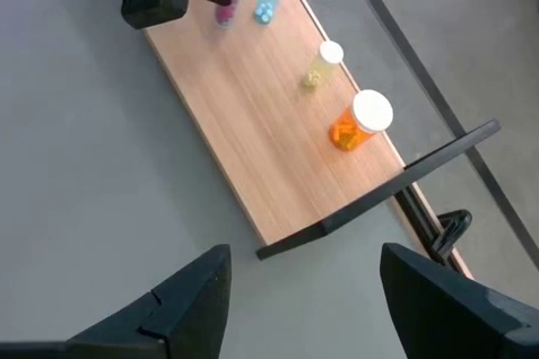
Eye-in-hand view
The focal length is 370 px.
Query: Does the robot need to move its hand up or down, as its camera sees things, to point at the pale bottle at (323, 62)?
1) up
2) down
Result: 1)
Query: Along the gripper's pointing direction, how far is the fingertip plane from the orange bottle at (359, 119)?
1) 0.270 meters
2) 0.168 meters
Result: 1)
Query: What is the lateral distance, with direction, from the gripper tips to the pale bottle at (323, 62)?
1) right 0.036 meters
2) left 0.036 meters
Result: 1)
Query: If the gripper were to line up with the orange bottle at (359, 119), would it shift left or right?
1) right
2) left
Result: 1)
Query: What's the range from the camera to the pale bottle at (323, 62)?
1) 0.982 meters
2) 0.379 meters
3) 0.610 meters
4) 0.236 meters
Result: 2)
